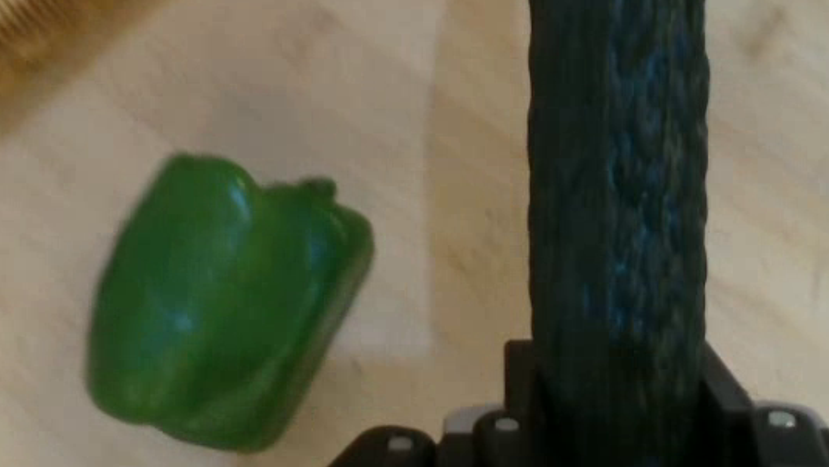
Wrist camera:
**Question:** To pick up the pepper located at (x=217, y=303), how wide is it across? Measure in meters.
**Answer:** 0.068 m

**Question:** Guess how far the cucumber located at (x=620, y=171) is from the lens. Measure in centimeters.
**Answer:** 14.3 cm

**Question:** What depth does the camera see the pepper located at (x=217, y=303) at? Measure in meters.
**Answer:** 0.252 m

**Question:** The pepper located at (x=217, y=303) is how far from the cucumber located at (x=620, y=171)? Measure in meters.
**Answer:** 0.143 m

